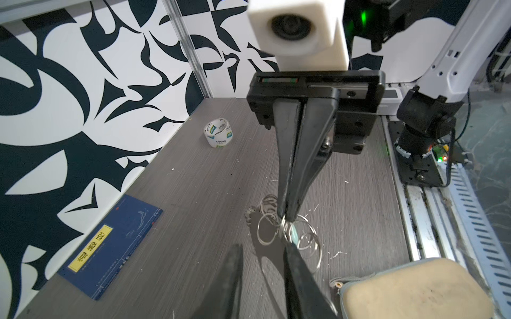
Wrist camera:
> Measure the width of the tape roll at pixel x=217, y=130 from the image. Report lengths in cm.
Roughly 8.3 cm.
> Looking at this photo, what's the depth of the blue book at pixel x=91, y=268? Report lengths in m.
Roughly 0.382 m.
